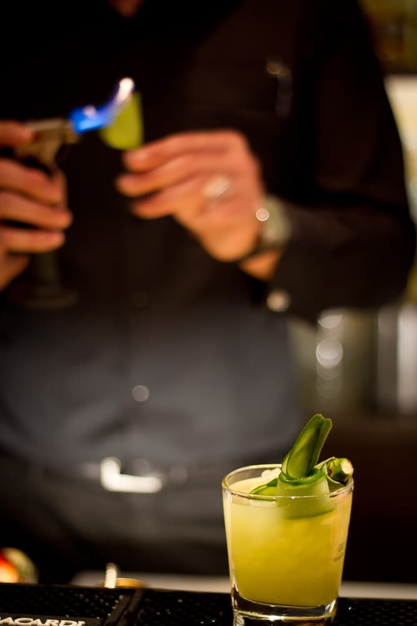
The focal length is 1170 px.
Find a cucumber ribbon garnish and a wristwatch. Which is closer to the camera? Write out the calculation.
Cucumber ribbon garnish: at (309, 468), depth ≈ 74.1 cm
Wristwatch: at (271, 227), depth ≈ 113.8 cm
Comparison: 74.1 < 113.8
Answer: cucumber ribbon garnish
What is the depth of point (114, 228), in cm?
122.0
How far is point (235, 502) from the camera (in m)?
0.760
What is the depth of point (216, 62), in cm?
123.3
